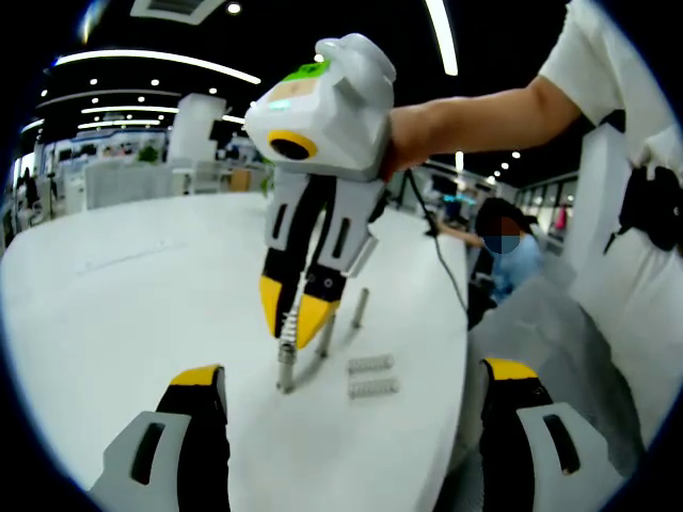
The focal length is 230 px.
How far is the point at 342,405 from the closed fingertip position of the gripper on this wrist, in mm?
105

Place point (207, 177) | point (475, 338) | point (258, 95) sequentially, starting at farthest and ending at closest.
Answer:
point (258, 95), point (207, 177), point (475, 338)

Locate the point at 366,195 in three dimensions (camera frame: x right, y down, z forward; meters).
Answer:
(0.011, -0.040, 0.135)

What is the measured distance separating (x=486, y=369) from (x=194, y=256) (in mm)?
471

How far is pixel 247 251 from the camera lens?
454 millimetres

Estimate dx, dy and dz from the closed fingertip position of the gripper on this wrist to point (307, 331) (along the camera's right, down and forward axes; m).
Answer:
(-0.032, -0.011, 0.032)

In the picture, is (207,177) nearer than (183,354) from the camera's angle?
No

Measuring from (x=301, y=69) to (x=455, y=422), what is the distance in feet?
1.038

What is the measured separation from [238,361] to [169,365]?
0.261ft

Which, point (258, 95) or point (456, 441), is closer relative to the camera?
point (456, 441)

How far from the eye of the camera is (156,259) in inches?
12.42

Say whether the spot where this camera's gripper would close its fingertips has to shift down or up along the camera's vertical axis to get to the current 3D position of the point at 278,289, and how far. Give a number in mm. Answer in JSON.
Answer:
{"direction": "up", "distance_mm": 38}

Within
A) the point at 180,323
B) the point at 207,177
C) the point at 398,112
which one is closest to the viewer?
the point at 398,112

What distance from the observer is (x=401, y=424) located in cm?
17.1

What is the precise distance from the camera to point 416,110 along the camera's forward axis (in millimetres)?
148

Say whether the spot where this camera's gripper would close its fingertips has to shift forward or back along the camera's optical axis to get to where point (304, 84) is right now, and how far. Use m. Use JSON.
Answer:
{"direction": "back", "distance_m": 0.035}

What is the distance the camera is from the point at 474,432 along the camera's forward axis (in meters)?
0.168

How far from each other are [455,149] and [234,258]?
1.353ft

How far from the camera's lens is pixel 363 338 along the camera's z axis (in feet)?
0.947

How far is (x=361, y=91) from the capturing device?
85mm

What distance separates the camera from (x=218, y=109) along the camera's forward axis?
13.223 ft

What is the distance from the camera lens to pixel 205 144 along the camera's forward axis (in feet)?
13.598

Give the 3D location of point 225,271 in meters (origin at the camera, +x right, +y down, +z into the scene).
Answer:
(-0.216, 0.018, 0.356)

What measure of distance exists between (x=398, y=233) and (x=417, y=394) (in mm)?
835

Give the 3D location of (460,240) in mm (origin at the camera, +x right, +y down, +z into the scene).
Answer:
(685, -126, 1272)

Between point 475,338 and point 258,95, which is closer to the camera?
point 475,338

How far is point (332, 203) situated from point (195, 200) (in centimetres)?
95.7
